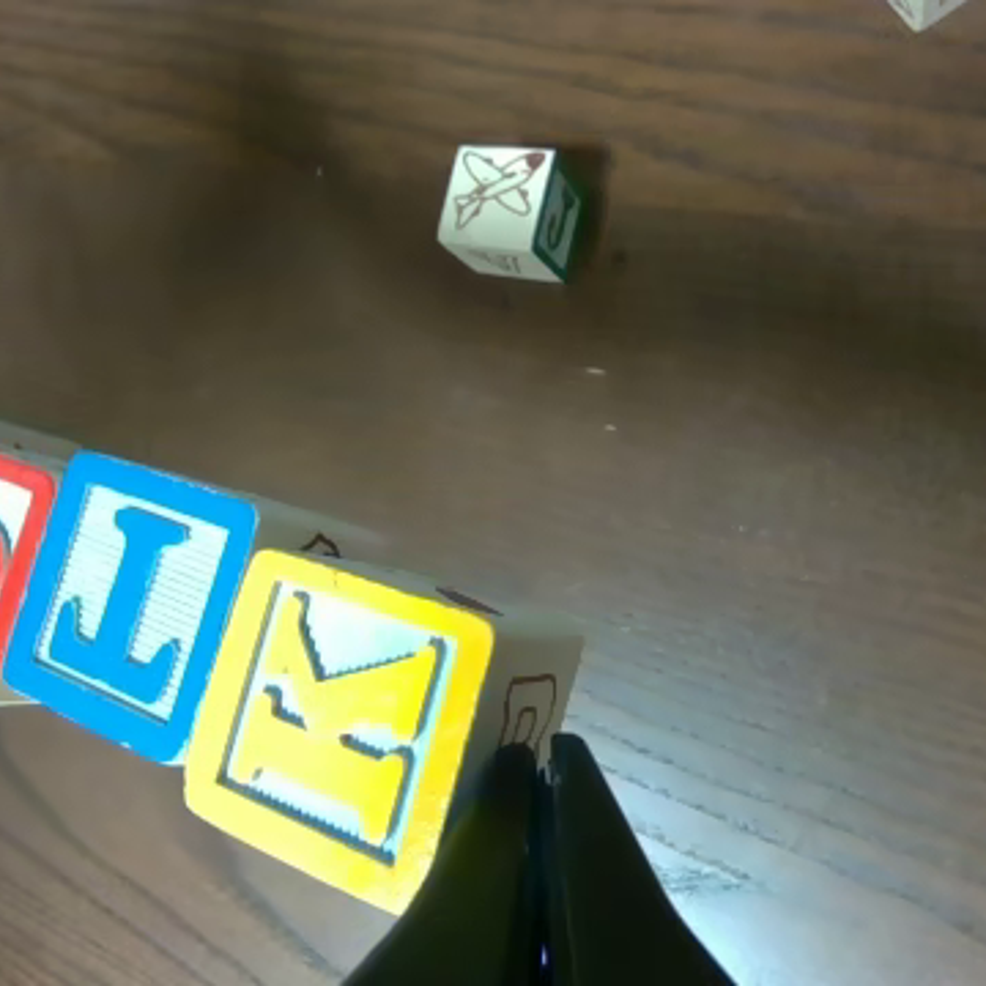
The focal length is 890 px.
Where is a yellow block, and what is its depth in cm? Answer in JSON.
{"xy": [349, 672], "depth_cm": 8.6}
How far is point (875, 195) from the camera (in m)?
0.238
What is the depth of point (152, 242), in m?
0.327
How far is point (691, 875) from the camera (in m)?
0.235
